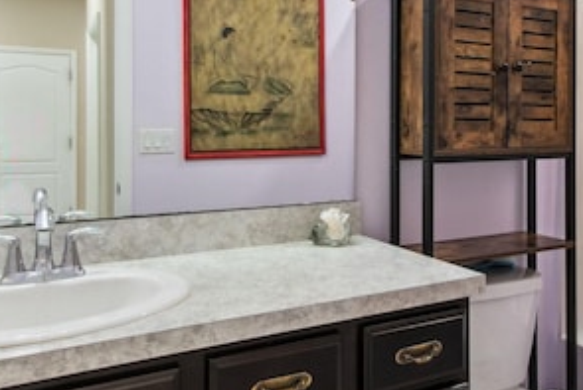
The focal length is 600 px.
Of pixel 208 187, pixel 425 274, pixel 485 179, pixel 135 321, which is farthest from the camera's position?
pixel 485 179

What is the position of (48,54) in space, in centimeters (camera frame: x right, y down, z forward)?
(-54, -32, 139)

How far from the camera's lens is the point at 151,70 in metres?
1.49

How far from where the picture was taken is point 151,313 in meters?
1.06

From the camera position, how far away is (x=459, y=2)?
1566 mm

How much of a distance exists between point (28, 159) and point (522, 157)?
4.28 feet

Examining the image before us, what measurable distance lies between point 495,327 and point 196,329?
1073mm

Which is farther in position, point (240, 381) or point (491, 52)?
point (491, 52)

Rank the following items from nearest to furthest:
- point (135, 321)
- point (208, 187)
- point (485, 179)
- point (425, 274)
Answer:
point (135, 321), point (425, 274), point (208, 187), point (485, 179)

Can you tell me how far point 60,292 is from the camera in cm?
127

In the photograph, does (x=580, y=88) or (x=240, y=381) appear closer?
(x=240, y=381)

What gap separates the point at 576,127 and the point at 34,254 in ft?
5.34

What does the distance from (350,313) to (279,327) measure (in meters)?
0.15

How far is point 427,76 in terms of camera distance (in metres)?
1.53

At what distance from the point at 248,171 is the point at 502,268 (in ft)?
2.90

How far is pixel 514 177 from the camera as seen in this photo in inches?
79.4

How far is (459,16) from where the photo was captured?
1571mm

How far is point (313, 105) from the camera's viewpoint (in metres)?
1.67

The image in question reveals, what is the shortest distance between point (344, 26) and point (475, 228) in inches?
32.0

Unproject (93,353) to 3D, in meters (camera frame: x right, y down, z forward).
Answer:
(-0.28, 0.23, 0.94)

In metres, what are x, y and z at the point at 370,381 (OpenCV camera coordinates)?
(0.16, 0.35, 1.16)

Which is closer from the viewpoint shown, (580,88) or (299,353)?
(299,353)

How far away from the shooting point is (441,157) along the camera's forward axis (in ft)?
5.18
